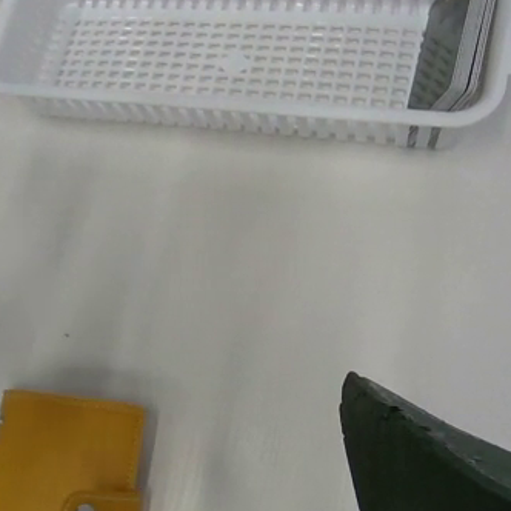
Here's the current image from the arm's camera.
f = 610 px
**Hit the orange card holder at pixel (62, 504) from its right side, as seen in the image: would it move toward the picture's middle?**
no

**In photo terms, if a rope tied to the orange card holder at pixel (62, 504) is pulled leftwards, does the orange card holder at pixel (62, 504) move away from the centre or toward the centre?**
away from the centre

